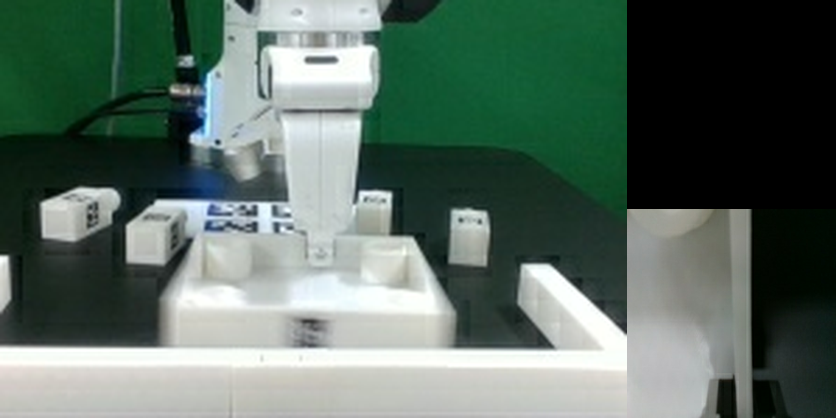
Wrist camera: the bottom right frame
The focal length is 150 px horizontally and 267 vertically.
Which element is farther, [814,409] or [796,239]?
[814,409]

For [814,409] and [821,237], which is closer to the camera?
[821,237]

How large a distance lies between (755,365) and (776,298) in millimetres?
25

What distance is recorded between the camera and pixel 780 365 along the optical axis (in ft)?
0.298

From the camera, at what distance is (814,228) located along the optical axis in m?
0.075

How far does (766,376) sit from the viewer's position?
93 mm

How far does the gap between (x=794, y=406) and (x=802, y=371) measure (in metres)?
0.015

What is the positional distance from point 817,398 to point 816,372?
1.2 cm

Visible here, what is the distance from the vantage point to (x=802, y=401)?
3.80 inches

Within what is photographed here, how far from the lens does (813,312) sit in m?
0.084

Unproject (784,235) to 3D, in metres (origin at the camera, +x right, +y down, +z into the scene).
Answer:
(0.026, -0.022, 0.075)

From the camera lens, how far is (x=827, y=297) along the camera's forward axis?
0.082 meters

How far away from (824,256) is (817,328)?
23 millimetres

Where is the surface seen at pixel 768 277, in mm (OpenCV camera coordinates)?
(19, -10, 80)

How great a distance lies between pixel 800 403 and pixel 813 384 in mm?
11

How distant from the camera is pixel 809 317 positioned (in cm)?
8.4

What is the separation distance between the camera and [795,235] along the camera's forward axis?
75 millimetres

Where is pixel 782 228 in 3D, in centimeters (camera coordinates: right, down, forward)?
(2.5, -2.4, 7.5)

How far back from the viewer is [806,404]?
0.318ft

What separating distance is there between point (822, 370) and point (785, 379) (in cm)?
2.2

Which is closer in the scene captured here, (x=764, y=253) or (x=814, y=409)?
(x=764, y=253)
